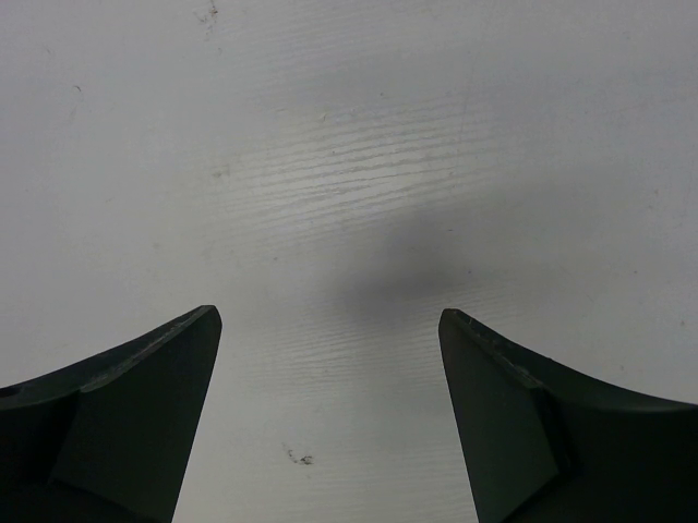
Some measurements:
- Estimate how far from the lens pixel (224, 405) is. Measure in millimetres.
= 273
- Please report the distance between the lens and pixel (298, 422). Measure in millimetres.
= 268
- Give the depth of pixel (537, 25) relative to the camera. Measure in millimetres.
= 219
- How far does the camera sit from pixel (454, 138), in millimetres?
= 232
